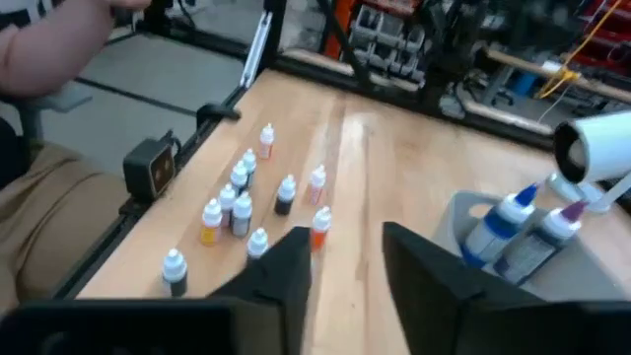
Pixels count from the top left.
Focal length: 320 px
**Question:** How far ahead of the fingertips is the blue-capped bottle located at (498, 227), measured along the gripper's pointing direction, in mm?
**Answer:** 191

**Question:** Find the offset of the purple-capped bottle located at (528, 252) from the fingertip point, expressed in the gripper frame. Measure in mm. Positive means right and down and forward.
**Answer:** (+210, +133, +190)

**Question:** How far must the arm move sideways so the gripper is aligned with the blue-capped bottle located at (498, 227), in mm? Count right as positive.
**Answer:** +173

